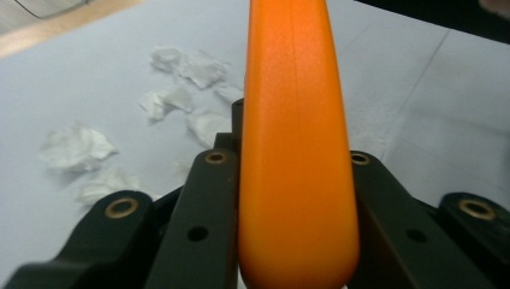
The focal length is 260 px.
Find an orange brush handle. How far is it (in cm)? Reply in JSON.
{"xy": [298, 223], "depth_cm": 6.2}
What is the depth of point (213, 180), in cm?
7.5
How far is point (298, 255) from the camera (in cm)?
5.9
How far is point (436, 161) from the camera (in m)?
0.224
